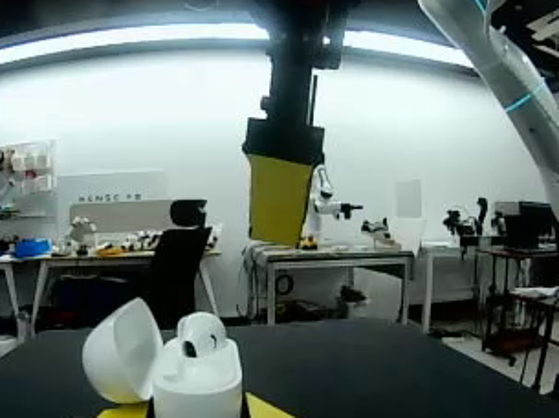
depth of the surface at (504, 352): 2.39 m
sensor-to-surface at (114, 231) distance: 2.92 m
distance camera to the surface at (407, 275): 2.43 m
